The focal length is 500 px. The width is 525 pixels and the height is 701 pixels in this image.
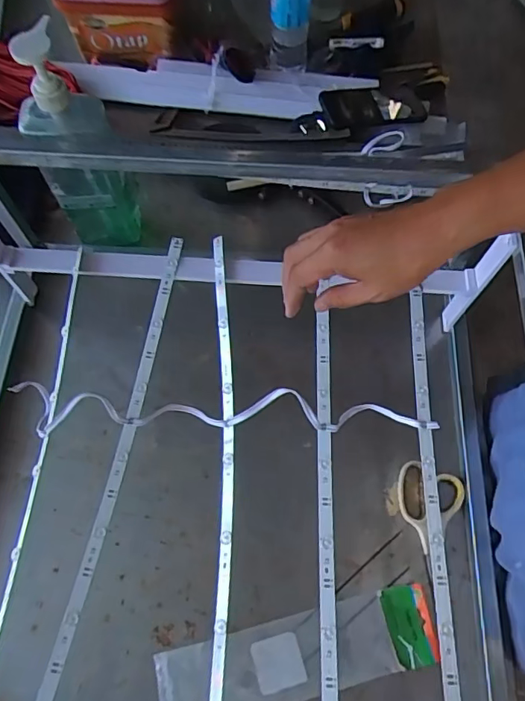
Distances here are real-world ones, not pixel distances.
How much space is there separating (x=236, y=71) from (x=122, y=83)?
0.180 metres

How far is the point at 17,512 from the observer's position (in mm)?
573

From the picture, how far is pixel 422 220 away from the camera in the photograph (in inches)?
15.21

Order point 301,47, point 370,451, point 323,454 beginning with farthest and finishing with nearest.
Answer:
point 301,47 > point 370,451 > point 323,454

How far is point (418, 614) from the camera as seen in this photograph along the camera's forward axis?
53.3 cm

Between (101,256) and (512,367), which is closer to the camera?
(101,256)

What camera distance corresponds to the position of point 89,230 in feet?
2.268

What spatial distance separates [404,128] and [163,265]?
0.448 meters

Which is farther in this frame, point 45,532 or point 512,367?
point 512,367

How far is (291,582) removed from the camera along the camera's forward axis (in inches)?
21.81

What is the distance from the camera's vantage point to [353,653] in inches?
20.38

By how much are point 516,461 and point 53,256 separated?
1.852 feet

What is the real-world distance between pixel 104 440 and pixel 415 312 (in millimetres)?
409

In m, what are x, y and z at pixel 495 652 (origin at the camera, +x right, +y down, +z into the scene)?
(0.254, 0.330, 0.532)

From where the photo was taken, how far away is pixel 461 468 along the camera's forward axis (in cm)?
60.4

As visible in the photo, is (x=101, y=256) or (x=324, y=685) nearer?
(x=324, y=685)

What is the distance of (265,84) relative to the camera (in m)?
0.795

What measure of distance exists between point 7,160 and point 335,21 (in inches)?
25.56

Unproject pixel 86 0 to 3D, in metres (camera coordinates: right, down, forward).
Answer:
(-0.254, -0.506, 0.736)

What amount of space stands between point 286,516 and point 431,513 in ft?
0.578

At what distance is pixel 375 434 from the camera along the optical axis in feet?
2.068

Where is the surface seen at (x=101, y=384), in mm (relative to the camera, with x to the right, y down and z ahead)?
(-204, 44, 637)

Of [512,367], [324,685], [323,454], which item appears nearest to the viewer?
[324,685]
